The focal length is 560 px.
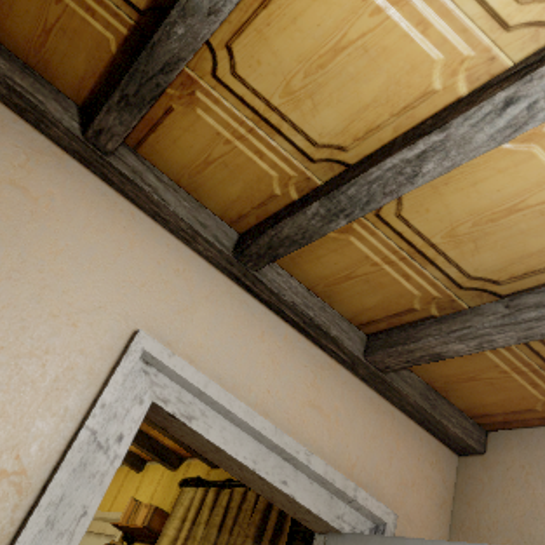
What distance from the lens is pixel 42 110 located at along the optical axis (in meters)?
2.23

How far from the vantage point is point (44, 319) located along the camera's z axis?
7.16 ft

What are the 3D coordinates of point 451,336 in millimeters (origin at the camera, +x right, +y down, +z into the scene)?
(749, 244, 2508)

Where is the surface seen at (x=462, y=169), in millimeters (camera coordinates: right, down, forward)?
(642, -364, 1916)

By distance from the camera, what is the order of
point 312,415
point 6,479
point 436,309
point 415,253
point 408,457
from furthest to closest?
1. point 408,457
2. point 312,415
3. point 436,309
4. point 415,253
5. point 6,479

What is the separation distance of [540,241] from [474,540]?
5.42 ft

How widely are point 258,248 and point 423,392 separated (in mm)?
1237

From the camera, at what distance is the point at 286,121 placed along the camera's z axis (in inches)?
78.5

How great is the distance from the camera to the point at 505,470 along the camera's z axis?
3.07 meters

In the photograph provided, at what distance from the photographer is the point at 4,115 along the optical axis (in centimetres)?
228

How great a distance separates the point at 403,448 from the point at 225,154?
1.82m

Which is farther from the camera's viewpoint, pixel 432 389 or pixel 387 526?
pixel 432 389

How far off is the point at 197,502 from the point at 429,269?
10.6 feet

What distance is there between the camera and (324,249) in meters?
2.52

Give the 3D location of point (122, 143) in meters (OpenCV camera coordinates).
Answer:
(-0.68, -0.59, 2.40)

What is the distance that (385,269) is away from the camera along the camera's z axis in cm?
248

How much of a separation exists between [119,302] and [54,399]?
453 mm

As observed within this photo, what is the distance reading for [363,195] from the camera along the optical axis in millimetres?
2013

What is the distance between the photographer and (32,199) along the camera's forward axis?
7.43 ft

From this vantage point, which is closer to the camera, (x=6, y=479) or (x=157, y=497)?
(x=6, y=479)

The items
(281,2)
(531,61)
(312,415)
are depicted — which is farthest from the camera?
(312,415)

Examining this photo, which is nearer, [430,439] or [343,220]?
[343,220]

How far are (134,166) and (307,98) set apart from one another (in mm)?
917
